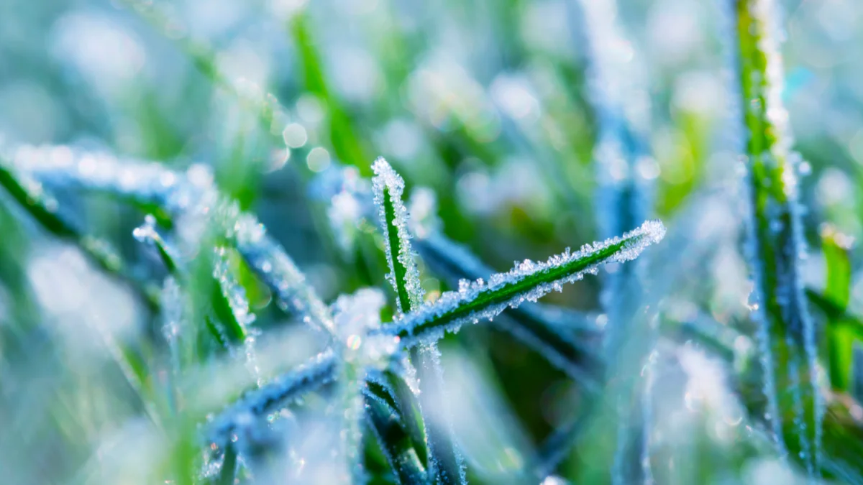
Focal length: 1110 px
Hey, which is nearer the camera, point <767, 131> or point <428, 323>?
point <428, 323>
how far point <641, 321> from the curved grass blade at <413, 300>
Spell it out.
four centimetres
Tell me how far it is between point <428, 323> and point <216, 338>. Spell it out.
three centimetres
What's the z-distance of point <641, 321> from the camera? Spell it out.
fourteen centimetres
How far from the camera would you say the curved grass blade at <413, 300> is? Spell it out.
eleven centimetres
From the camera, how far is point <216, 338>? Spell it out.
twelve centimetres
